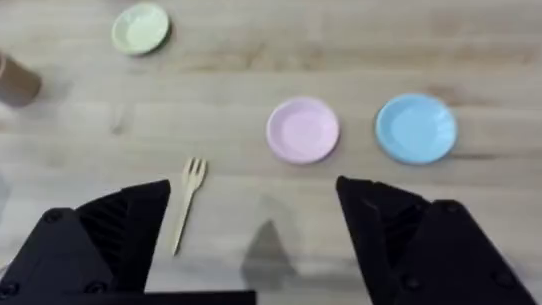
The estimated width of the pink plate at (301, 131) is three inches.
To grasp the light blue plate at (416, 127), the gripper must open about three inches.
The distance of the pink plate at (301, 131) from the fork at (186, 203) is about six inches.
